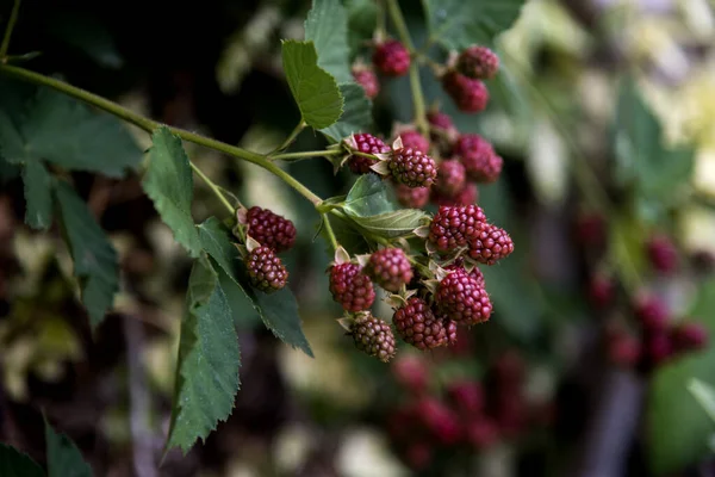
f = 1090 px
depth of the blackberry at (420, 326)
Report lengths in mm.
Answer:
292 mm
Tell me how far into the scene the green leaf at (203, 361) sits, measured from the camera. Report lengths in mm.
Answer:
289 mm
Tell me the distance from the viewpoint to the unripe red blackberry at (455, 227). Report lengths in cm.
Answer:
29.3 cm
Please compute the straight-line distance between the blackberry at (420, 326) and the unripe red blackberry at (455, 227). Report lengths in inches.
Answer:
1.1 in
